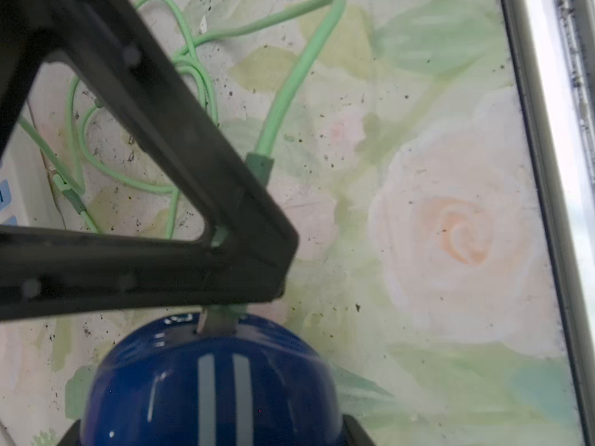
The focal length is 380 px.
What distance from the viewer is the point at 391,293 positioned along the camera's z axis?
180 mm

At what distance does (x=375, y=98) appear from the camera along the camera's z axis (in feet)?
0.59

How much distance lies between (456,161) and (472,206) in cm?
1.8

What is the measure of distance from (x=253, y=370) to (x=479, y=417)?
138 mm

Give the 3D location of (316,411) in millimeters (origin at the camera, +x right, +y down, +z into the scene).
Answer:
(3, 33, 75)

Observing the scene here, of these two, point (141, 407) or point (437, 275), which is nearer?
point (141, 407)

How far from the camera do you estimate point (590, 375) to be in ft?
0.54

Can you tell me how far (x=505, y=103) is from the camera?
168 millimetres

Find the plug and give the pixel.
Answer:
(217,321)

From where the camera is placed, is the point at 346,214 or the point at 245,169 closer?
the point at 245,169

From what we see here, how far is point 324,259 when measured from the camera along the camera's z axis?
7.38 inches

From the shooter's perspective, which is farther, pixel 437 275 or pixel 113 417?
pixel 437 275

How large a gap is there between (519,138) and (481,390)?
0.306 feet

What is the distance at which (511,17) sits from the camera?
0.547 ft

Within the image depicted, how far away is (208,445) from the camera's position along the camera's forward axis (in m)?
0.06

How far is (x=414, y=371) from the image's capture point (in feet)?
0.59

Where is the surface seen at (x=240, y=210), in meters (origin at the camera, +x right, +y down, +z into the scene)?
(-0.011, -0.002, 0.071)

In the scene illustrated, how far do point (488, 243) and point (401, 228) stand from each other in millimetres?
31
